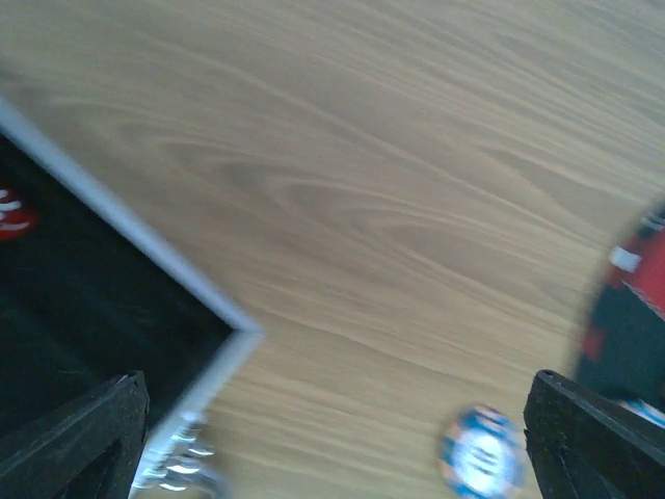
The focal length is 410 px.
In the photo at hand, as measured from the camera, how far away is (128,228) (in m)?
0.165

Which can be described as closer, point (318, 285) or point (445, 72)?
point (318, 285)

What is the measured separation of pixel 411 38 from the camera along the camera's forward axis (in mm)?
262

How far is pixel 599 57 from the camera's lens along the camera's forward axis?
0.986 feet

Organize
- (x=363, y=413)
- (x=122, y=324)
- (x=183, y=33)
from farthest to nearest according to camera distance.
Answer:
(x=183, y=33) > (x=363, y=413) > (x=122, y=324)

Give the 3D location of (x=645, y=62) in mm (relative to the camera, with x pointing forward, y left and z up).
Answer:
(311, -243, 147)

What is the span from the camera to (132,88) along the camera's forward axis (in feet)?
0.685

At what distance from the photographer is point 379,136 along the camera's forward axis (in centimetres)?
23.8

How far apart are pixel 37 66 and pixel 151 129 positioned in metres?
0.062

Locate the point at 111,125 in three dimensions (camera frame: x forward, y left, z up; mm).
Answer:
(202, 109, 64)

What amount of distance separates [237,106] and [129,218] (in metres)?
0.090

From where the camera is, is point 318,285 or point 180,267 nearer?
point 180,267

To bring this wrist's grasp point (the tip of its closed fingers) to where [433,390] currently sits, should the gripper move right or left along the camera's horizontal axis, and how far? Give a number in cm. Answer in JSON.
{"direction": "right", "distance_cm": 5.2}

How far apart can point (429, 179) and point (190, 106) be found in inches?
5.44

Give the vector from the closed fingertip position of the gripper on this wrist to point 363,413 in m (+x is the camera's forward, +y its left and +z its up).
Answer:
(0.102, -0.015, -0.043)

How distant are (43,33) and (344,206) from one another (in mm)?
176

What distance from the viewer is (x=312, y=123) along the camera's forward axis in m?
0.229

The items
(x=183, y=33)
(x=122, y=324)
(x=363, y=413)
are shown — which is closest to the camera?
(x=122, y=324)

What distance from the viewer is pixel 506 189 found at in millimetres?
250

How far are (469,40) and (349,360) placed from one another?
22.6 cm

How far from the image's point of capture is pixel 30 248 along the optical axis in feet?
0.522

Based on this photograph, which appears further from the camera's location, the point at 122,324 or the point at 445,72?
the point at 445,72

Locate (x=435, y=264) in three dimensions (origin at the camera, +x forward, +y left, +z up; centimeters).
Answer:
(22.6, -5.8, -0.6)

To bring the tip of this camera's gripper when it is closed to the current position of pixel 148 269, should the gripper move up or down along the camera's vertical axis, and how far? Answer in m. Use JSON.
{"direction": "up", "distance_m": 0.028}

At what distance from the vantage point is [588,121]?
0.282 metres

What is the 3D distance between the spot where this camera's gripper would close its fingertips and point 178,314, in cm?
9.4

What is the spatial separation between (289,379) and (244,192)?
96 millimetres
